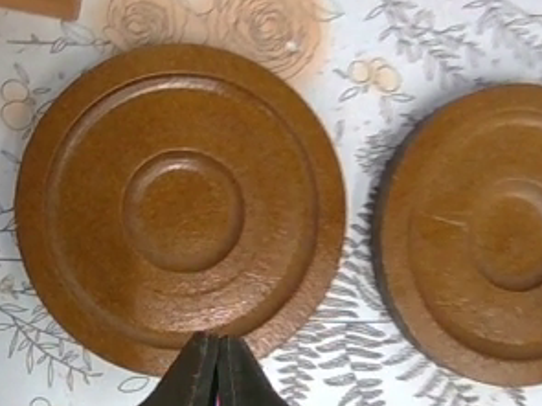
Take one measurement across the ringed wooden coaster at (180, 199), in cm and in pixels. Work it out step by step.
Physical span ~ 10.7 cm
Opposite edges: (17, 236), (340, 175)
Apparent span = sqrt((340 - 17)**2 + (236 - 175)**2) = 329 px
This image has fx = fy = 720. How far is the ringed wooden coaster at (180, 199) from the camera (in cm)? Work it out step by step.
Distance from the camera = focal length * physical span / apparent span = 720 * 10.7 / 329 = 23.4 cm
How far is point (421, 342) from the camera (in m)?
0.250
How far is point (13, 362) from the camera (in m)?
0.236
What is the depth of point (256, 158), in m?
0.238
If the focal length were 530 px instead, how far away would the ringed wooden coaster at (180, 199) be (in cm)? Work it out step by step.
Distance from the camera = focal length * physical span / apparent span = 530 * 10.7 / 329 = 17.2 cm
